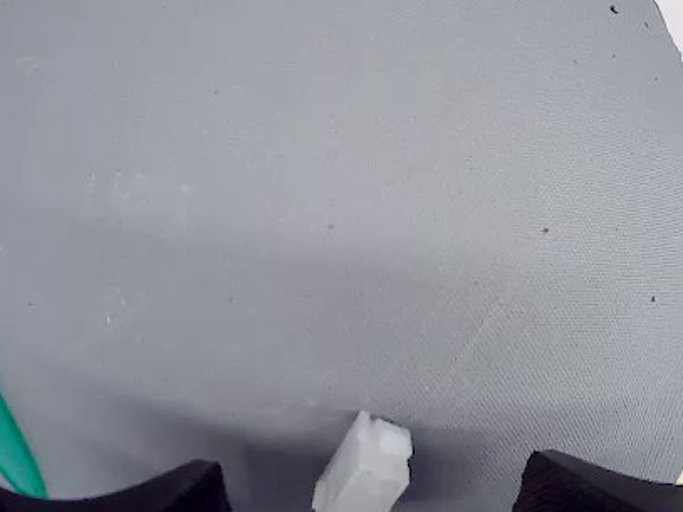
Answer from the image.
Q: Assess if pixel (427,294) is at a larger distance from the camera than the white terminal near (364,482). Format: JSON
A: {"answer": true}
Q: how far is it the white terminal near (364,482) to pixel (277,44)
[cm] Format: JSON
A: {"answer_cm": 9.1}
Q: Tell me the distance from the viewpoint to pixel (541,254). [cm] Format: JSON
A: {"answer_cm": 9.3}
Q: Estimate the distance between the camera and pixel (166,180). [cm] Format: JSON
A: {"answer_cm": 9.7}
Q: Pixel (323,319) — depth, in cm? Format: JSON
A: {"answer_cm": 9.6}
Q: Tell me if pixel (675,88) is nearer to the camera than 7 cm. Format: JSON
A: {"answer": false}
